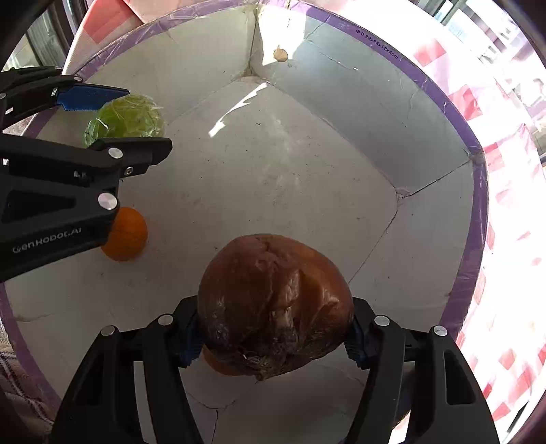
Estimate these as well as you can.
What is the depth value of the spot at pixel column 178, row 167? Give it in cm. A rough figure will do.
The camera is 17 centimeters from the spot at pixel column 178, row 167.
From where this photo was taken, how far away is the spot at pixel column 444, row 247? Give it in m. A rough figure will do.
Depth: 0.10 meters.
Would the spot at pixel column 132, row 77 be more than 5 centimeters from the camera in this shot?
Yes.
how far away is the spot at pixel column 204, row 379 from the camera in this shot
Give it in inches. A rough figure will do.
Close to 5 inches.
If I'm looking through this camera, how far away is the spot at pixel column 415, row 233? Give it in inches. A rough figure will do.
5 inches, roughly.
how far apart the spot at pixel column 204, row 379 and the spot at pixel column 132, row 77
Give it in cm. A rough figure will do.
Somewhere around 26 centimeters.
